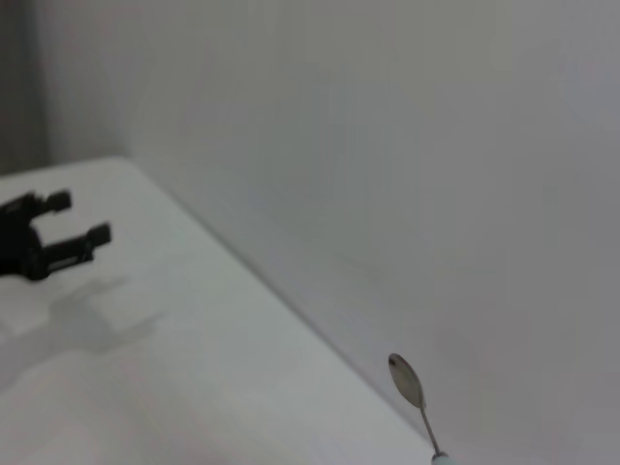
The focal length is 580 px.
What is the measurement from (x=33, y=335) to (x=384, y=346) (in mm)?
347

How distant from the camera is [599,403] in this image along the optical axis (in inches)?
17.59

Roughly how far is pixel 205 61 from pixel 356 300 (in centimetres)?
34.7

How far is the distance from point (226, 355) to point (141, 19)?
489mm

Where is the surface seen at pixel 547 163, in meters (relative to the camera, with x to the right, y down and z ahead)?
(0.166, -0.051, 0.425)

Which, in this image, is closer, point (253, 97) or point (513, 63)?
point (513, 63)

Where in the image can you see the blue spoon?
(413,392)

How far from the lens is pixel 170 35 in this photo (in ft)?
2.512

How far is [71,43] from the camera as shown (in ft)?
3.329

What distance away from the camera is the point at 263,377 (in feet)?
1.928

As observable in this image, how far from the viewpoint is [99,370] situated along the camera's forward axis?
0.554m

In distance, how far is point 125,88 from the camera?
0.905m

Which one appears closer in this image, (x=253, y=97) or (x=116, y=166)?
(x=253, y=97)

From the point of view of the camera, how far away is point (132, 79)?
881mm

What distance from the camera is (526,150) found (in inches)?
17.11

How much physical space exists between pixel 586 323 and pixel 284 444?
0.276 metres

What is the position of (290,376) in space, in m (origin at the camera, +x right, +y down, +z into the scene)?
(-0.027, 0.145, 0.596)

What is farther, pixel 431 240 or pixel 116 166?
pixel 116 166
